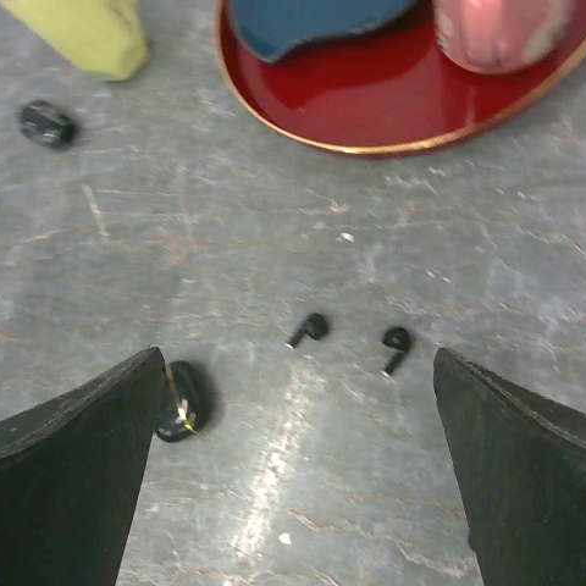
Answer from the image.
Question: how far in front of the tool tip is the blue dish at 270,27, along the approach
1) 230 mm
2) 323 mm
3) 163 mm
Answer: 2) 323 mm

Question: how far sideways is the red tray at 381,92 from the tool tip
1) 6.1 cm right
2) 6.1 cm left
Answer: 1) 6.1 cm right

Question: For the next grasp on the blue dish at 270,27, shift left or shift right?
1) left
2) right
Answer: 1) left

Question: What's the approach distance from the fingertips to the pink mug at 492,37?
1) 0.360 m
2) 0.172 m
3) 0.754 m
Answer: 2) 0.172 m

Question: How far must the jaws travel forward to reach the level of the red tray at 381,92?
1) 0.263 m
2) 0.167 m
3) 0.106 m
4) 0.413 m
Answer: 1) 0.263 m

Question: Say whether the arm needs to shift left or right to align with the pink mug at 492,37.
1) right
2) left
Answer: 1) right

